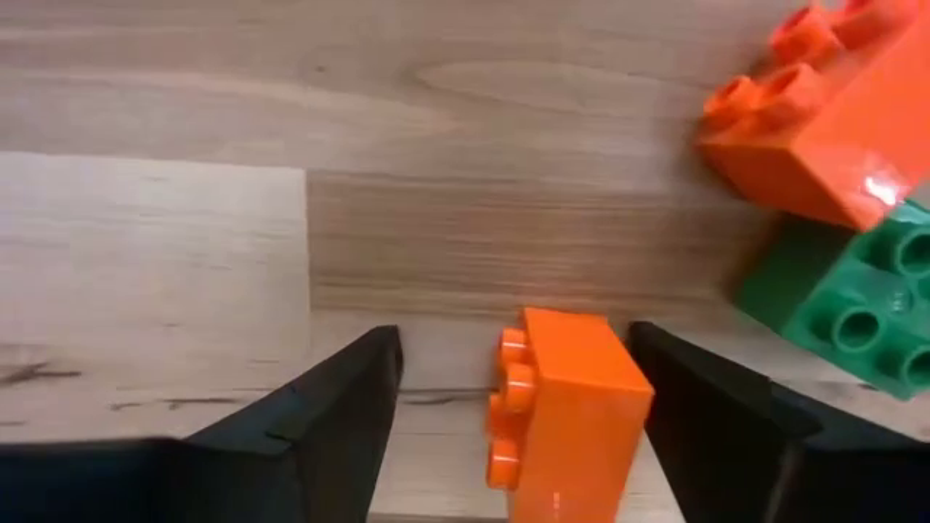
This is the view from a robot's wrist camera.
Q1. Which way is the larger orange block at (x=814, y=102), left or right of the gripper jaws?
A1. right

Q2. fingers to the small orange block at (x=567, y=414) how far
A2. 3.4 centimeters

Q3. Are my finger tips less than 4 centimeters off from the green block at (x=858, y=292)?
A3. nope

